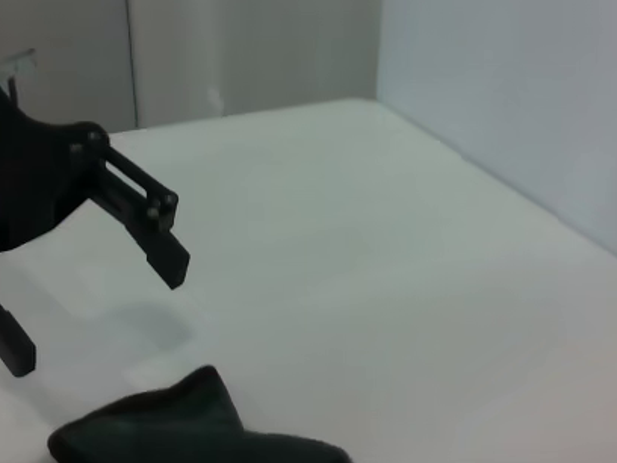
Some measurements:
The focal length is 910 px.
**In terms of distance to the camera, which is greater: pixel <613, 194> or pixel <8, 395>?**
pixel <613, 194>

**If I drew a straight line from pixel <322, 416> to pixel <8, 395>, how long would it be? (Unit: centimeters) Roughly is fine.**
16 centimeters

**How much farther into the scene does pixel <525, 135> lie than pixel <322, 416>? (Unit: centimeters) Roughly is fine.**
21 centimeters

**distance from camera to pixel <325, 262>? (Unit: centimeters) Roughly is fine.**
60 centimeters

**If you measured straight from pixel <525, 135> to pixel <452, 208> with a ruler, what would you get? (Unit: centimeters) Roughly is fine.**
8 centimeters

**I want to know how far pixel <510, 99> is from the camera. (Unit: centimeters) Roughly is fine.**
68 centimeters

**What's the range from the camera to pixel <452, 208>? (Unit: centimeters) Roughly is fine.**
67 centimeters

